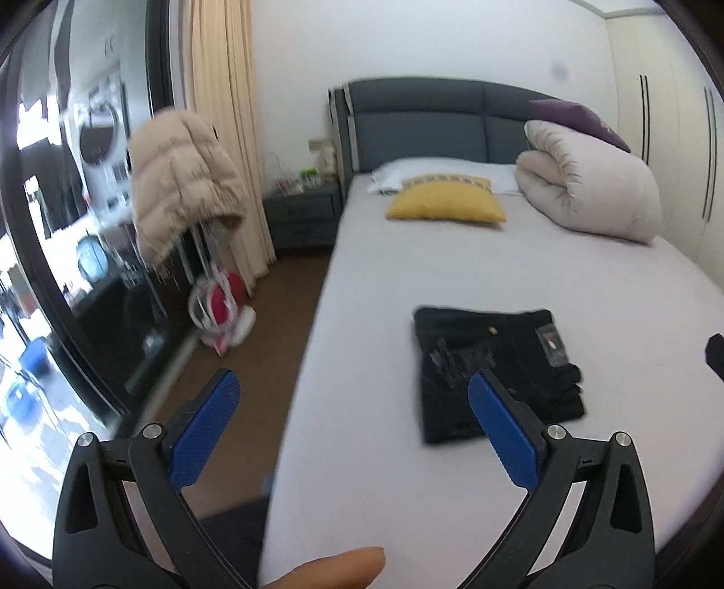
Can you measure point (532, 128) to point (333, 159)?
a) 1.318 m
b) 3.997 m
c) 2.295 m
a)
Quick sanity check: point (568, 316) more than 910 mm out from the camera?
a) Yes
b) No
b)
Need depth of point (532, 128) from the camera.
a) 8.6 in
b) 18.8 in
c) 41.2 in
c)
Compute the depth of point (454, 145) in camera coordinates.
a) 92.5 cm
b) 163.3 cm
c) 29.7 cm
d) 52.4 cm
b)
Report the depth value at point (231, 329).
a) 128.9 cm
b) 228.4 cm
a)
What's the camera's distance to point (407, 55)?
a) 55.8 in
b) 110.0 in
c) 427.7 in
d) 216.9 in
a)
